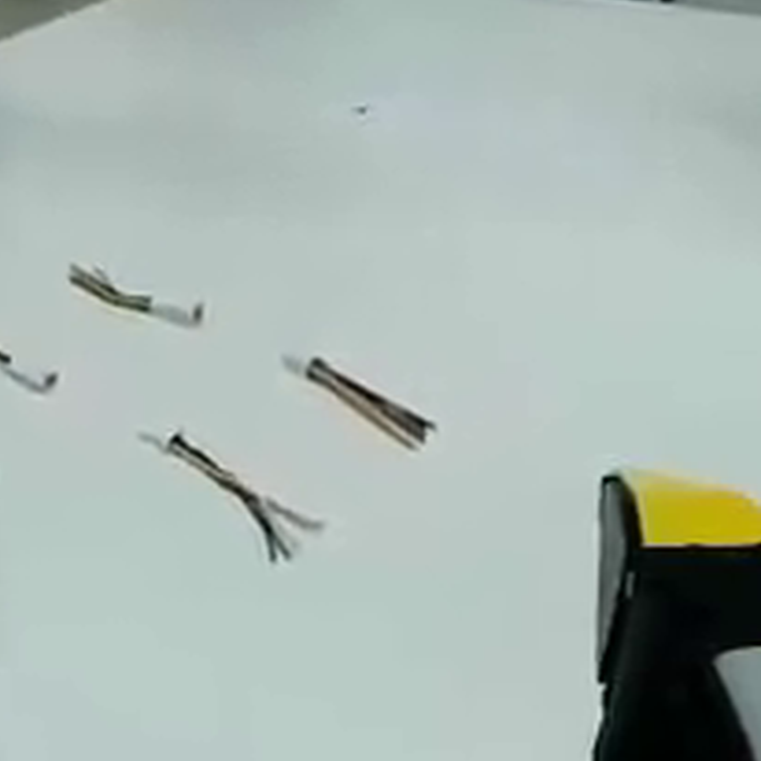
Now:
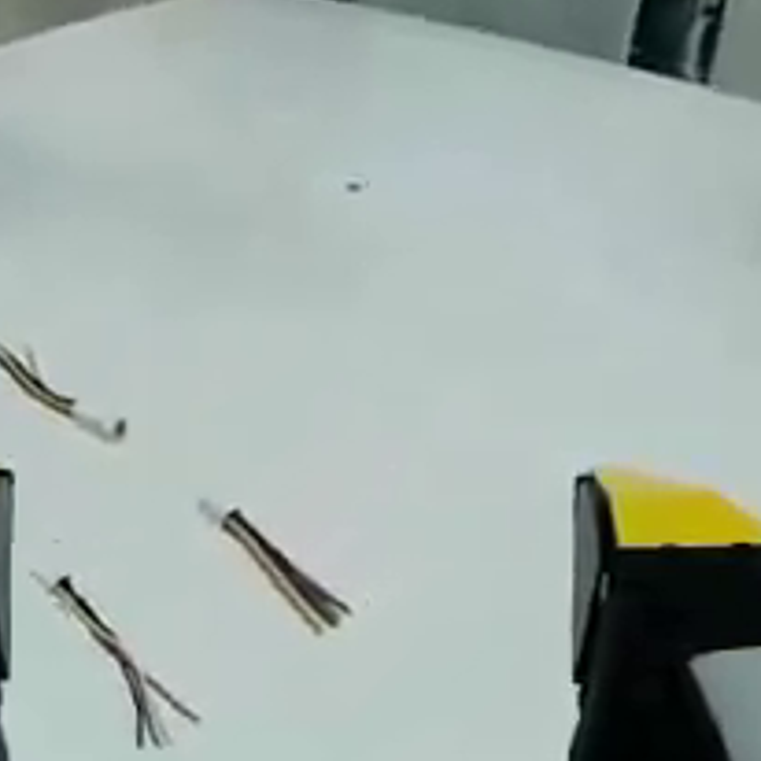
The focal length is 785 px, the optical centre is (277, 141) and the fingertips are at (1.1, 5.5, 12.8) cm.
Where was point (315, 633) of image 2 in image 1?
[407, 449]
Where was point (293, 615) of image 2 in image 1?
[384, 436]
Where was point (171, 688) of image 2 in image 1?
[292, 506]
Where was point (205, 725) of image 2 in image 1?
[328, 531]
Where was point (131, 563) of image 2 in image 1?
[232, 414]
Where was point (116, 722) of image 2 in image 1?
[245, 542]
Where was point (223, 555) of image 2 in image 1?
[311, 397]
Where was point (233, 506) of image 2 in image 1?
[313, 356]
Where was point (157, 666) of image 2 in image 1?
[275, 491]
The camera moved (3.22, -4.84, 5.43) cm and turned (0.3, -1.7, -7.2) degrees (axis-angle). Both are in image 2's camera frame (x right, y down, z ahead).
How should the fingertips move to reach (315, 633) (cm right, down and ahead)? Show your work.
In image 1: (407, 449)
Lens distortion: too large to triangulate
Depth ~ 25.2 cm
Right of the camera ~ 1.4 cm
Down from the camera ~ 18.4 cm
Offset = (right, down, depth) - fingertips = (1.4, 18.4, 25.2) - (1.1, 5.5, 12.8) = (0.3, 12.9, 12.4) cm
Is that point where the fingertips would close? no
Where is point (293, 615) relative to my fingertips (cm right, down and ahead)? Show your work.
In image 1: (384, 436)
Lens distortion: too large to triangulate
Depth ~ 25.9 cm
Right of the camera ~ 0.6 cm
Down from the camera ~ 18.0 cm
Offset = (right, down, depth) - fingertips = (0.6, 18.0, 25.9) - (1.1, 5.5, 12.8) = (-0.5, 12.5, 13.1) cm
Is that point where the fingertips would close? no
